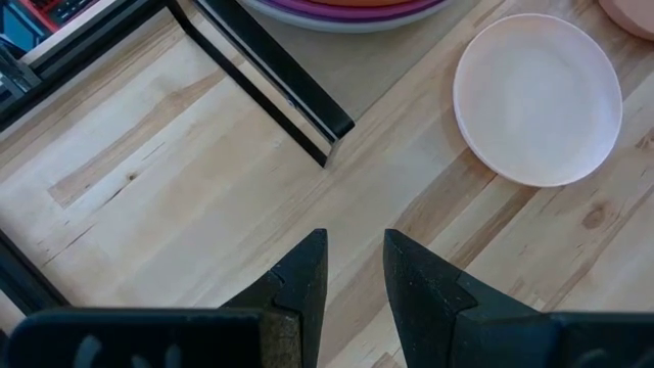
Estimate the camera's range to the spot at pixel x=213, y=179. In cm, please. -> The depth is 32.4 centimetres.
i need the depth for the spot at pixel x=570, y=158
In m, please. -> Its depth is about 0.354 metres.
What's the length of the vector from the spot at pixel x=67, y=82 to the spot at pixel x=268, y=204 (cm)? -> I'd say 22.9 centimetres.
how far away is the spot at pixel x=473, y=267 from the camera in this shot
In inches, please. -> Around 13.4 inches.
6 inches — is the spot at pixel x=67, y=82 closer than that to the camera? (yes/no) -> No.
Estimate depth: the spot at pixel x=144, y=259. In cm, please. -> Maybe 31.1 centimetres.
